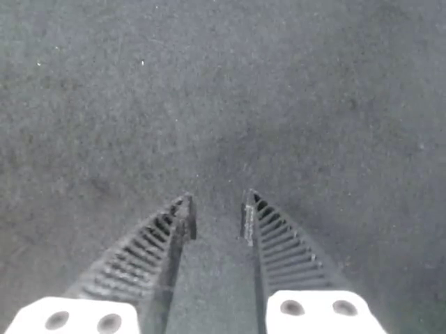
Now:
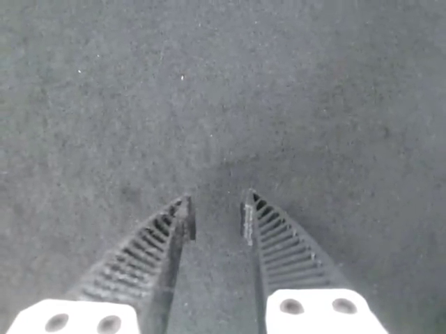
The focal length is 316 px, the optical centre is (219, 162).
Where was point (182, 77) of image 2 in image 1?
[143, 63]
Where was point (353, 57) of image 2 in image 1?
[315, 31]
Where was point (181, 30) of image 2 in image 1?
[139, 14]
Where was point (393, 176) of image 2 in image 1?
[360, 149]
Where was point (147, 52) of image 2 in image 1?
[106, 40]
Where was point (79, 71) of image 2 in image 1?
[39, 64]
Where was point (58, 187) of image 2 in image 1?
[29, 182]
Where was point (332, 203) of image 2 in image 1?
[300, 180]
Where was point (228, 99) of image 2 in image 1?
[192, 83]
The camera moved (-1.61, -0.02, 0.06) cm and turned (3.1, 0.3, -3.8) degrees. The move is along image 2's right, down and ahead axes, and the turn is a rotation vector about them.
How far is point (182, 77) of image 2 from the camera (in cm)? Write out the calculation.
Match in image 1: (143, 63)
Lens distortion: small
Corrected for the turn = (143, 63) rotated by (-3.1, -0.3, 3.8) degrees = (149, 77)
Disparity in x = 149 - 182 = -33 px
Pixels from centre = 149 - 219 = -70 px
Depth = (focal length * move right - pixels from centre * move ahead) / disparity = (316 * (-1.61) - (-70) * 0.06) / (-33) = (-508.76 - (-4.2)) / (-33) = -504.56 / (-33) = 15.3 cm
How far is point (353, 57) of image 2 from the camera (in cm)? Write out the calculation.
Match in image 1: (315, 31)
Lens distortion: small
Corrected for the turn = (315, 31) rotated by (-3.1, -0.3, 3.8) degrees = (319, 57)
Disparity in x = 319 - 353 = -34 px
Pixels from centre = 319 - 219 = 100 px
Depth = (focal length * move right - pixels from centre * move ahead) / disparity = (316 * (-1.61) - 100 * 0.06) / (-34) = (-508.76 - 6) / (-34) = -514.76 / (-34) = 15.1 cm
